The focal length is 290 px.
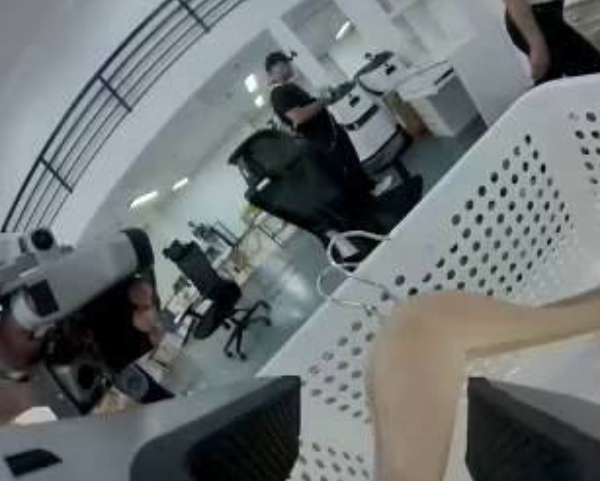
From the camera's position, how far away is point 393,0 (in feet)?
7.181

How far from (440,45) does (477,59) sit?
641 millimetres

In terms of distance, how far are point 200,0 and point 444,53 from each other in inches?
134.29

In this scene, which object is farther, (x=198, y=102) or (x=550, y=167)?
(x=198, y=102)

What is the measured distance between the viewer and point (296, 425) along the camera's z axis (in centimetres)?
9.3

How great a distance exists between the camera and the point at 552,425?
0.044 metres

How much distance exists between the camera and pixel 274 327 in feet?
8.768

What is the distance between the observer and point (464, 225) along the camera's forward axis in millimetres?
203

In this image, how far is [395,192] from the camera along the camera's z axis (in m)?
1.339

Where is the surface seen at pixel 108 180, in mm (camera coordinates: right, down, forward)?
(-2827, -836, 4133)

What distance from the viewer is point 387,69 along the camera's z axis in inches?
119.93

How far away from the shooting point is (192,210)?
4.640 meters

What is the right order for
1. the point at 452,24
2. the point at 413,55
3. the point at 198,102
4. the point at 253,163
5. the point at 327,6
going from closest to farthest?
the point at 253,163 < the point at 452,24 < the point at 413,55 < the point at 327,6 < the point at 198,102

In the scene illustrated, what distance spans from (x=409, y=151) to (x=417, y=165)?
0.461m

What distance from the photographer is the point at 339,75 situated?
3776 millimetres

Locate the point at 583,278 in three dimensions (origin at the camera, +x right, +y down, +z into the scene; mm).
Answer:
(295, 44, 220)

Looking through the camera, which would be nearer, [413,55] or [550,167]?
[550,167]

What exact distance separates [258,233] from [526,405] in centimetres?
449.6

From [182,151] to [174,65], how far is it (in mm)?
1209

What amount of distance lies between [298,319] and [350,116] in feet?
7.831

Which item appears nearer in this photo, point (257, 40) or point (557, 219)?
point (557, 219)

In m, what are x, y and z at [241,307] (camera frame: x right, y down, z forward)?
(-0.636, 0.713, 3.189)

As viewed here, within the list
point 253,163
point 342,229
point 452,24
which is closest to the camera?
point 253,163
